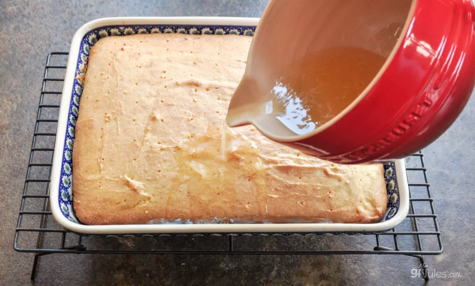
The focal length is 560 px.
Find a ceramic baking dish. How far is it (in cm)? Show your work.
Position in the image: (70, 119)
Edge pixels: (64, 91), (397, 222)
Apparent size = sqrt((397 - 64)^2 + (222 - 91)^2) = 358 px
True size: about 34.8 cm
Distance from the camera = focal length * true size / apparent size = 560 * 34.8 / 358 = 54.4 cm
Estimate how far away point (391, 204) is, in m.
0.536
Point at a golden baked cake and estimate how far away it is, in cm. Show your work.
Position in the image: (184, 140)
Edge pixels: (82, 100), (381, 216)
Apparent size = sqrt((381 - 82)^2 + (216 - 100)^2) = 321 px
True size: about 31.0 cm
Distance from the camera = focal length * true size / apparent size = 560 * 31.0 / 321 = 54.1 cm
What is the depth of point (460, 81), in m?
0.375
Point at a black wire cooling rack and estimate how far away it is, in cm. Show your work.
Position in the image: (67, 241)
Edge pixels: (24, 188), (439, 241)
Apparent size = sqrt((439 - 24)^2 + (241 - 188)^2) = 418 px
True size: about 46.1 cm
Distance from the camera = focal length * true size / apparent size = 560 * 46.1 / 418 = 61.8 cm
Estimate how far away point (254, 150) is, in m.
0.538
